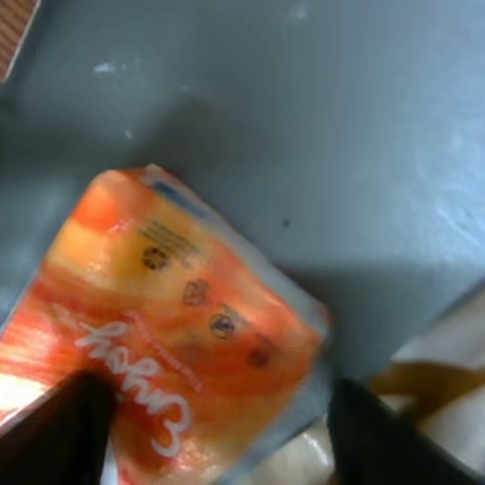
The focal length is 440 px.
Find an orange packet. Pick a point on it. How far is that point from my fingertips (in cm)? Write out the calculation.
Where the fingertips would meet: pixel (213, 398), depth ≈ 9.5 cm
Orange packet: pixel (159, 307), depth ≈ 8.9 cm
Ahead = object depth - fingertip depth = 8.9 - 9.5 = -0.6 cm
Right of the fingertips ≈ -1.1 cm
Down from the fingertips ≈ -2.1 cm
Total distance = √(ahead² + right² + down²) = √((-0.6)² + (-1.1)² + (-2.1)²) = 2.4 cm
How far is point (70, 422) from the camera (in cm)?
7.5
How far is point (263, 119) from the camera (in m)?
0.087
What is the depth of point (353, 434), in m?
0.081
